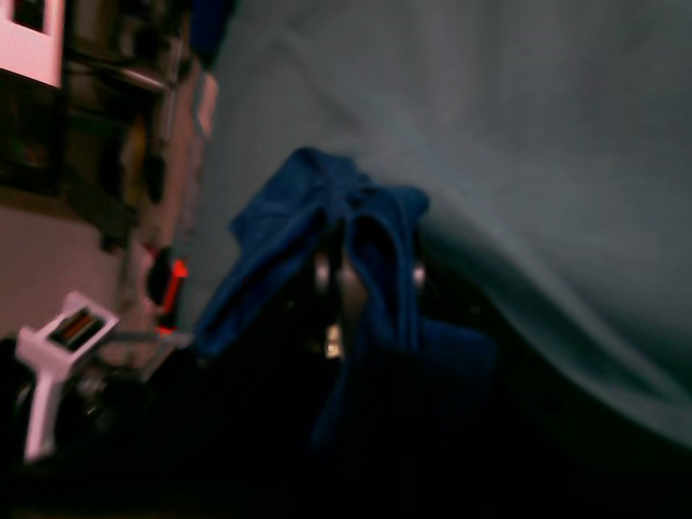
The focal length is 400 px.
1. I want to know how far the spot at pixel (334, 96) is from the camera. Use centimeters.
That's 24.6 cm.
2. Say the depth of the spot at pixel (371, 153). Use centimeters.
Somewhere near 20.6 cm.
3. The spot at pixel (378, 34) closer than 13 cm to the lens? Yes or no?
No.
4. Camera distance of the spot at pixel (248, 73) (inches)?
Somewhere near 15.7 in.
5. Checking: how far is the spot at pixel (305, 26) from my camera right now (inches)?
That's 11.6 in.
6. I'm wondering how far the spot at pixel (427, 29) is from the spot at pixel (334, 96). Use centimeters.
8.1 cm or so.
